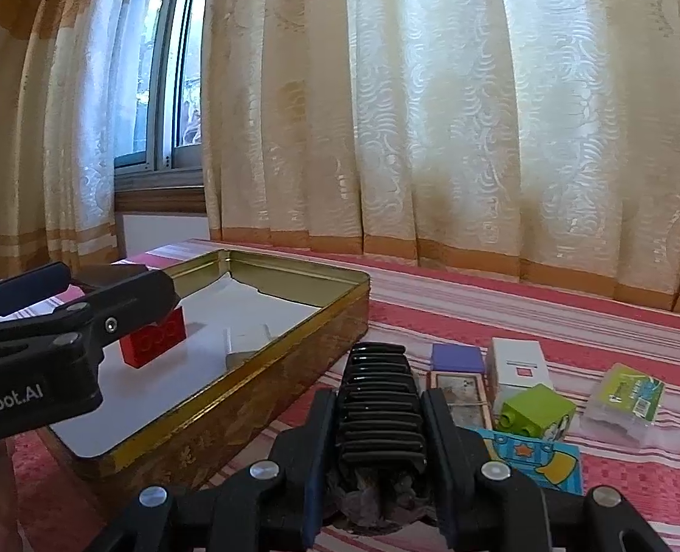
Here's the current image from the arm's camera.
| camera depth of the surface at [174, 438] | 15 centimetres |
| the surface at [601, 117] distance from the surface at [285, 209] | 52 centimetres |
| camera-to-surface at [523, 164] distance | 46 centimetres |
| point-to-point distance the surface at [435, 233]–the surface at [523, 164] | 17 centimetres |
| the surface at [384, 551] depth | 13 centimetres |
| depth order the surface at [601, 117] vs the surface at [285, 209] - farther | the surface at [285, 209] |
| the surface at [435, 233] depth estimate | 56 centimetres |
| distance camera to the surface at [286, 81] | 57 centimetres |
